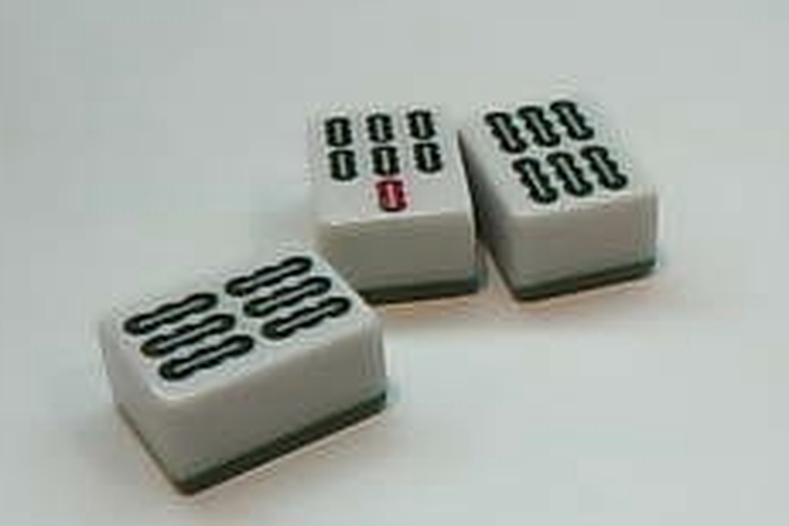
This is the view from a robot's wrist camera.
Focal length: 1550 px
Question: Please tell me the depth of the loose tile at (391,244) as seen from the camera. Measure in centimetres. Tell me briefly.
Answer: Roughly 32 centimeters.

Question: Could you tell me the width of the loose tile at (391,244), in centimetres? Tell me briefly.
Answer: It's about 3 centimeters across.

